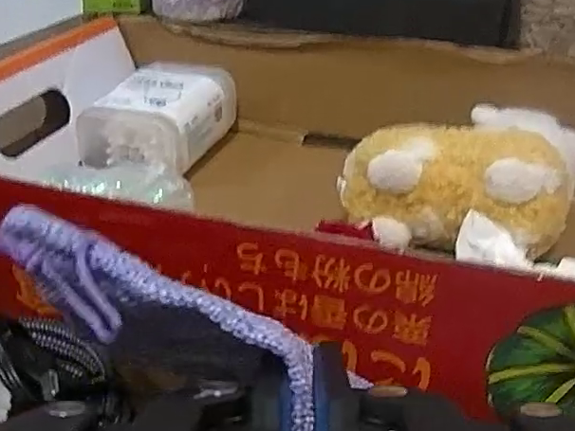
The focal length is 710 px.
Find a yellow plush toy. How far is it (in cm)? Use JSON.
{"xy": [511, 167], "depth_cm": 28.3}
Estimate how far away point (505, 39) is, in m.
0.633
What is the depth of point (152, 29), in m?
0.442
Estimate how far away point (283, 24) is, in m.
0.690
